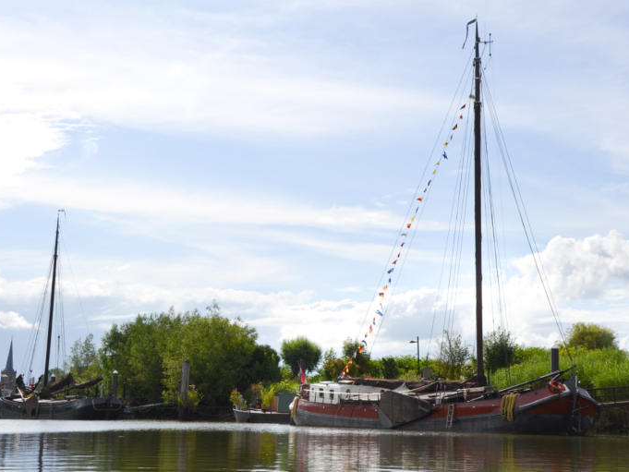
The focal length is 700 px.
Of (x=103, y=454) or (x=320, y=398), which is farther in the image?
(x=320, y=398)

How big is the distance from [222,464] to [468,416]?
22.6m

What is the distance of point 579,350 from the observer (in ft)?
169

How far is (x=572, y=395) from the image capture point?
33.6 metres

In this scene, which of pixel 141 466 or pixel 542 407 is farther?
pixel 542 407

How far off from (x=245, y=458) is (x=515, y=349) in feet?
150

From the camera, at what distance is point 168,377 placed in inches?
2828

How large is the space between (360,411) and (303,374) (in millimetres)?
11104

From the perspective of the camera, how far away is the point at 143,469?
14.4 meters

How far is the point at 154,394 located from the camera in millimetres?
74446

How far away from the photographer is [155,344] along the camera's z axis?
7682cm

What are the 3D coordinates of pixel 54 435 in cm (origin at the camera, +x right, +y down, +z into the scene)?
(-1135, 873, 3068)

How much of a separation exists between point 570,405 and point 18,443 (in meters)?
24.3

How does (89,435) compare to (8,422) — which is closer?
(89,435)

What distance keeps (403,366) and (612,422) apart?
117 ft

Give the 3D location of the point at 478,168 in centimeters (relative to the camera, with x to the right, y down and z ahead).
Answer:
(978, -401, 4174)

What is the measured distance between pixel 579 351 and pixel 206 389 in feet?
112

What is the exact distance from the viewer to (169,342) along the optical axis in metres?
72.8

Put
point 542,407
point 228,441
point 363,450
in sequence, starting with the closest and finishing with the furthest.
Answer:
point 363,450 → point 228,441 → point 542,407

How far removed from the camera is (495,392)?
36.3 m

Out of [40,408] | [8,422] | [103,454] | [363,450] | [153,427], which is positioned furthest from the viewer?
[40,408]

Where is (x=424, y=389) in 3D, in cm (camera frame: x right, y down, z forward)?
(630, 880, 4024)

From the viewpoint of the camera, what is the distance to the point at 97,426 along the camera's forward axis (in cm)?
4435
